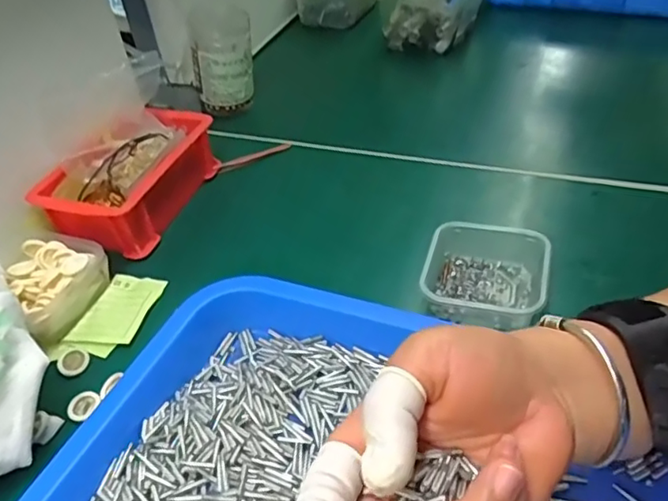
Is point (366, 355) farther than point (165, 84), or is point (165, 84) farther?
point (165, 84)

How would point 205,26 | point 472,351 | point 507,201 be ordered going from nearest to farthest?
1. point 472,351
2. point 507,201
3. point 205,26

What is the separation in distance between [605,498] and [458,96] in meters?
0.654

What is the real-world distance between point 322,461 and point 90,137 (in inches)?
15.63

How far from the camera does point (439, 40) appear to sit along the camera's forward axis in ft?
2.312

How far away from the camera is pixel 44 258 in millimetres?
437

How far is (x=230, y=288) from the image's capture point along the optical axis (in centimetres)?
39.2

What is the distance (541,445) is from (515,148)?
2.597ft

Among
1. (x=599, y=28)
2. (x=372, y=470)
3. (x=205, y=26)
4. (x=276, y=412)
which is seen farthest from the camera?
(x=599, y=28)

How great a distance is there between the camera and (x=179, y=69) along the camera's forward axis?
24.26 inches

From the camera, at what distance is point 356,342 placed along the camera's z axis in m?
0.370

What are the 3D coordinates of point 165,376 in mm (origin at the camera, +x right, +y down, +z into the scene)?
(-107, 81, 373)

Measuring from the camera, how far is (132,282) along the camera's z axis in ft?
1.484

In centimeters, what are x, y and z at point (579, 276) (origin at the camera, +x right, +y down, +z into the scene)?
(17.5, 1.9, 40.7)

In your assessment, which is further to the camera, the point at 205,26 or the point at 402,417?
the point at 205,26

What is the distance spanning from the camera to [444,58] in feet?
2.406

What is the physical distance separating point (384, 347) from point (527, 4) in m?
0.648

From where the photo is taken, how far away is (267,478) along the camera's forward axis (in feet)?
1.035

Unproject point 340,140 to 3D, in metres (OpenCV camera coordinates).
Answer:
(0.010, -0.178, 0.935)

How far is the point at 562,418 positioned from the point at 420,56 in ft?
1.955

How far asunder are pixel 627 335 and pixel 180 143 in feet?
1.254

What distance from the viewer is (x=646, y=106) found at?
869 millimetres
